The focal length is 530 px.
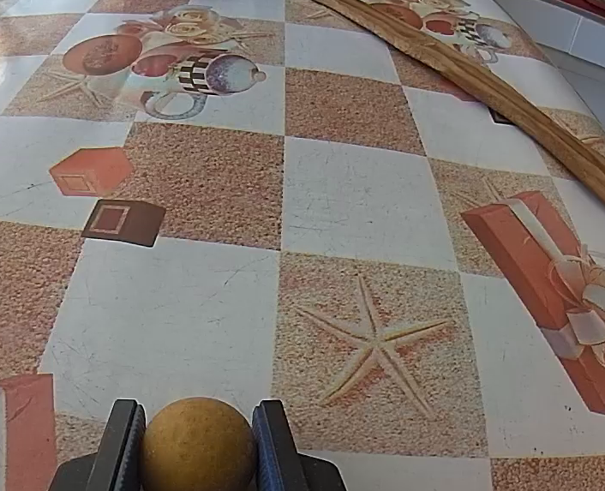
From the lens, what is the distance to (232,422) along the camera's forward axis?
0.107 meters

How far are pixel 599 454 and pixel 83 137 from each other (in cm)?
22.0

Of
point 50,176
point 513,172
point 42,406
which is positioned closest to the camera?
point 42,406

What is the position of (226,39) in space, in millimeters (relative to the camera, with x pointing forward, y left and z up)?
(279, 39, 116)

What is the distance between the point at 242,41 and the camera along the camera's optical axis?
0.281m

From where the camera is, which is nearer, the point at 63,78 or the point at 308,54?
the point at 63,78

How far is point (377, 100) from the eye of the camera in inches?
9.92

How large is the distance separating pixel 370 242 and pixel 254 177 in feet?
0.163

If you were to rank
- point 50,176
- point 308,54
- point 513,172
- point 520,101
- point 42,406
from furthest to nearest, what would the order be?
point 308,54
point 520,101
point 513,172
point 50,176
point 42,406

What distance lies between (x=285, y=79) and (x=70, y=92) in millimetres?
104

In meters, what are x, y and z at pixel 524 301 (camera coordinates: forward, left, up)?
(0.172, -0.078, -0.018)

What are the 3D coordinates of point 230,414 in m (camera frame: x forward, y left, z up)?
(0.108, 0.015, -0.036)

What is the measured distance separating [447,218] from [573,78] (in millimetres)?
2004

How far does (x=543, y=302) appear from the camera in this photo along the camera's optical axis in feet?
0.569

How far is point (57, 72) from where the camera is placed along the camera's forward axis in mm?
235

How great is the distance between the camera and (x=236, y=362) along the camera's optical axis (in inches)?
5.47

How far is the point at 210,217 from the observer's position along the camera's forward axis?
0.579 feet

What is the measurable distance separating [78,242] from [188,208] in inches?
1.56

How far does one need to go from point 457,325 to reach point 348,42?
0.658 ft

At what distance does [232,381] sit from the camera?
0.135m

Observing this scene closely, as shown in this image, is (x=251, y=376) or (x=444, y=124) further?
(x=444, y=124)

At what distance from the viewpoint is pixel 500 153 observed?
23.6 cm

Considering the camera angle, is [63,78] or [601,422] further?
[63,78]
